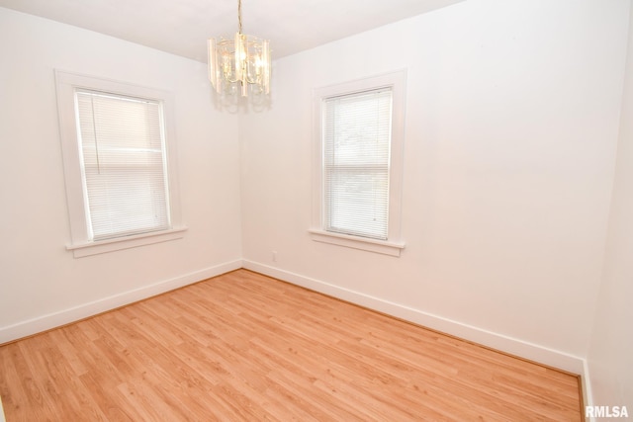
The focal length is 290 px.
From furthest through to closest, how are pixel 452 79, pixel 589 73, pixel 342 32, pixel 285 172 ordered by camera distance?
pixel 285 172, pixel 342 32, pixel 452 79, pixel 589 73

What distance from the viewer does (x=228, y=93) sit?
3656 millimetres

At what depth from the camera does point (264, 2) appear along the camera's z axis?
2195 mm

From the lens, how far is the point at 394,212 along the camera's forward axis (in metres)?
2.64

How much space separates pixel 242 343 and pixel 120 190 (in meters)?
2.00

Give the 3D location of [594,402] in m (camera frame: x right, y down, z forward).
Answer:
(1.50, 1.03, 1.54)

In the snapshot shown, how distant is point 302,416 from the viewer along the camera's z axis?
64.6 inches

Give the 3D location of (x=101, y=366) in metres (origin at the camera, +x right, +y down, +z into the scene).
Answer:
(-1.55, 1.12, 2.05)

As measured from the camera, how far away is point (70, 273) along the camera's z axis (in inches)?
104

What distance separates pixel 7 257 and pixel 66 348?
89 centimetres

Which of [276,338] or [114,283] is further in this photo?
[114,283]

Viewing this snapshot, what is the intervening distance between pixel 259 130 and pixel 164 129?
1081 mm

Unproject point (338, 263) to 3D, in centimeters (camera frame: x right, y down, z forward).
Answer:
(24, 58, 313)

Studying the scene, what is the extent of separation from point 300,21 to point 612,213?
2644mm

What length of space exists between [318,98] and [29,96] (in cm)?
250

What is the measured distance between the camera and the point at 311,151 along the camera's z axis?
3.19 meters

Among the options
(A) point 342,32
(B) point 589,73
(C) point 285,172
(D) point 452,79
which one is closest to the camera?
(B) point 589,73

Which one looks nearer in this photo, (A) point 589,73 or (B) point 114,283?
(A) point 589,73

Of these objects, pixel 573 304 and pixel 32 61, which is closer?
pixel 573 304

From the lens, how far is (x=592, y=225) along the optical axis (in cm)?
183

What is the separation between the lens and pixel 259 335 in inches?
96.3

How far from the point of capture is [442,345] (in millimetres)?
2307

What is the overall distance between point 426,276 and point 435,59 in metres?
1.83
